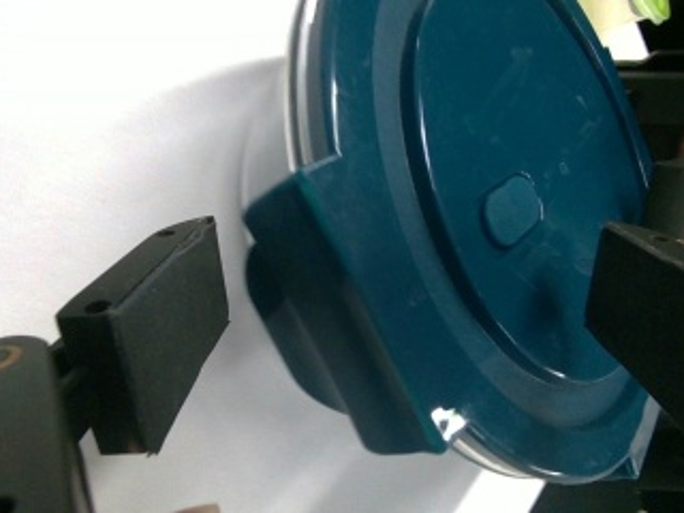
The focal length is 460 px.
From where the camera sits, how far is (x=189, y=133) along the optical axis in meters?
0.132

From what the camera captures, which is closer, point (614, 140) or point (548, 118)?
point (548, 118)

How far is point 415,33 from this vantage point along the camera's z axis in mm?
92

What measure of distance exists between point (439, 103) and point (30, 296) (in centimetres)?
9.4

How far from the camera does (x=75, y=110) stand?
0.115m

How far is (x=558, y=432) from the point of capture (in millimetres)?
89

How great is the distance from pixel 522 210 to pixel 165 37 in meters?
0.109

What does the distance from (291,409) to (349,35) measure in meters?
0.097

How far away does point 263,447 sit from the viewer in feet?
0.407

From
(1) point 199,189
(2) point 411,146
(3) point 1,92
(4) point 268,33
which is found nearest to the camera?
(2) point 411,146

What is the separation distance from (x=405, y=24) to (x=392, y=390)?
7.1 cm

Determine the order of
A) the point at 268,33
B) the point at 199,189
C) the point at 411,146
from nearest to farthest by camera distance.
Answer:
the point at 411,146, the point at 199,189, the point at 268,33

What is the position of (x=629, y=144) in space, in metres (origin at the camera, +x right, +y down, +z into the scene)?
(0.095, -0.037, 0.146)

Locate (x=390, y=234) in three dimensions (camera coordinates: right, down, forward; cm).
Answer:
(0.8, -0.4, 7.4)

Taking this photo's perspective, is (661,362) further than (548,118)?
No

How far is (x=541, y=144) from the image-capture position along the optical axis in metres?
0.113

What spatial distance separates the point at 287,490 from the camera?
12.5cm

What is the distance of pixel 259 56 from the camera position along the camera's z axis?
0.152 m

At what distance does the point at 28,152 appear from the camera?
4.24 inches

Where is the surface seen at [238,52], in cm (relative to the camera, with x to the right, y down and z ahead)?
(-3.2, -6.4, 14.7)

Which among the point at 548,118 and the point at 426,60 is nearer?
the point at 426,60

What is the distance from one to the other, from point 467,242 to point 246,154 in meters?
0.082

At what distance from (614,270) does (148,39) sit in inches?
5.14
